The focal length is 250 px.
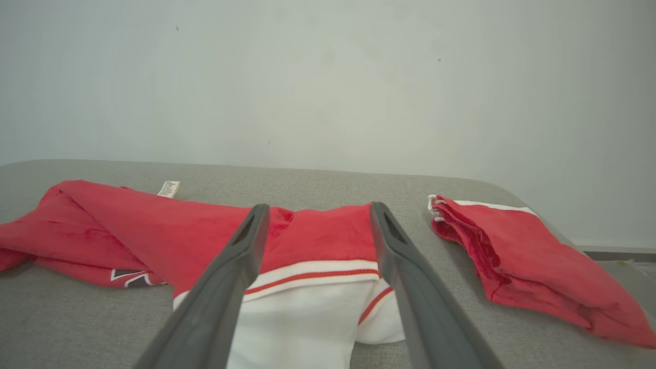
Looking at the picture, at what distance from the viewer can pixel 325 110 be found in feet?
1.902

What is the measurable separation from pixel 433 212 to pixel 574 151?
573 millimetres

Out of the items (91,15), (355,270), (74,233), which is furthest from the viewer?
(91,15)

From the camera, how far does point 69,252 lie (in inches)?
8.49

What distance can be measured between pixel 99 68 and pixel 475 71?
857mm

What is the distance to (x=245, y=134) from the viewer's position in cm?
61.5

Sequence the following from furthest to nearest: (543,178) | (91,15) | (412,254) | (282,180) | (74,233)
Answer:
1. (543,178)
2. (91,15)
3. (282,180)
4. (74,233)
5. (412,254)

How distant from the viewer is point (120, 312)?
7.92 inches

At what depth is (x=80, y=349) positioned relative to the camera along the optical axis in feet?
0.580

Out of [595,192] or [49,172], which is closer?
[49,172]

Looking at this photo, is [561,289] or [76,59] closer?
[561,289]

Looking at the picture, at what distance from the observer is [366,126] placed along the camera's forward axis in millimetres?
592

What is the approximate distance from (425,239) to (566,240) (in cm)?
21.5

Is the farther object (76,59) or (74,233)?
(76,59)

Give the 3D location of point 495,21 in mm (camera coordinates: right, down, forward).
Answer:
(338, -367, 480)

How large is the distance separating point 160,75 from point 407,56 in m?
0.556

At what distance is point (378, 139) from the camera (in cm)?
60.4

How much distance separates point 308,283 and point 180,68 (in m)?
0.613

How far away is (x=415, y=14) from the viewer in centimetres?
48.5

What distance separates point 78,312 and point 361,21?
0.616 m

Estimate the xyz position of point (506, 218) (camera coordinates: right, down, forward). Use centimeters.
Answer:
(20.8, 1.7, 28.5)

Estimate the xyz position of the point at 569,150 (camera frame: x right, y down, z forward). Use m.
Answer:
(0.596, -0.132, 0.589)

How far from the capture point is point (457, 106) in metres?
0.560
